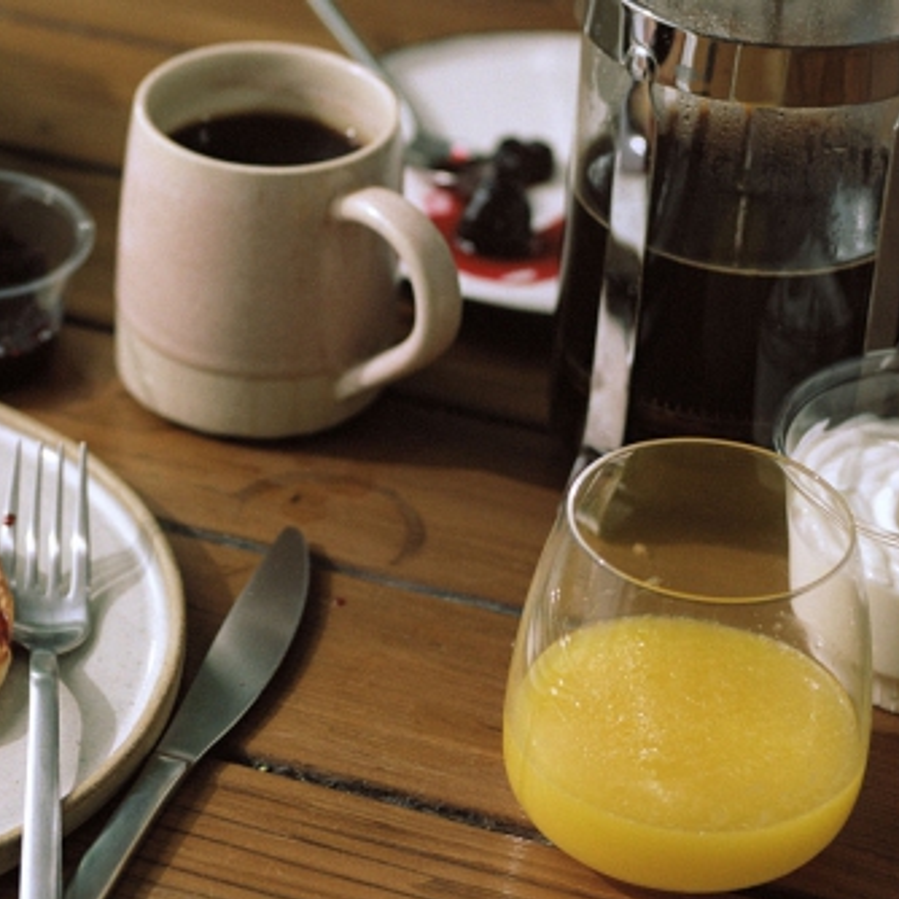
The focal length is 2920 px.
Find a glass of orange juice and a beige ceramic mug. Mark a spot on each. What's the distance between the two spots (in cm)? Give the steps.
Glass of orange juice: at (690, 671), depth ≈ 69.4 cm
Beige ceramic mug: at (270, 243), depth ≈ 82.3 cm
Gap in the image plane ≈ 14.6 cm
Depth gap = 82.3 − 69.4 = 12.9 cm
Total distance = √(gap in the image plane² + depth gap²) = √(14.6² + 12.9²) = 19.5 cm
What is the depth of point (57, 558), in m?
0.789
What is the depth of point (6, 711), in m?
0.756
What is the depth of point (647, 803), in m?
0.691
